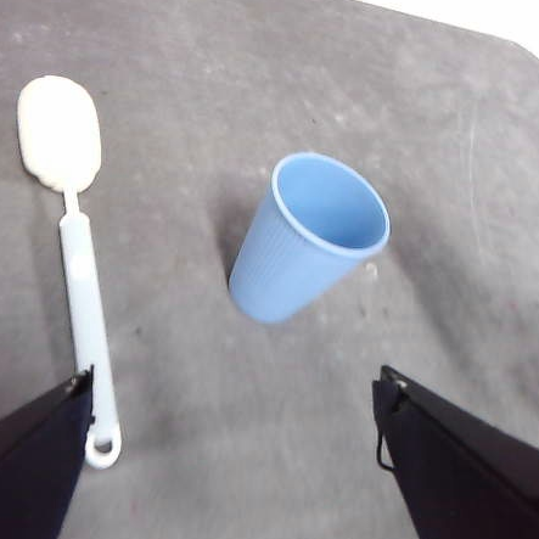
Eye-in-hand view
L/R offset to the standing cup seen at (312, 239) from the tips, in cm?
4.4cm to the right to line up with the standing cup seen at (312, 239).
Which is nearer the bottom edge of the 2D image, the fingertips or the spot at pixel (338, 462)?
The spot at pixel (338, 462) is nearer the bottom of the 2D image than the fingertips.
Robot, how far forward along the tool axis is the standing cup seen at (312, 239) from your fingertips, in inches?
7.4in or so.
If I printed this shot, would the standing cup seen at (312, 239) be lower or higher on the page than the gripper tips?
In the shot, the standing cup seen at (312, 239) appears higher than the gripper tips.
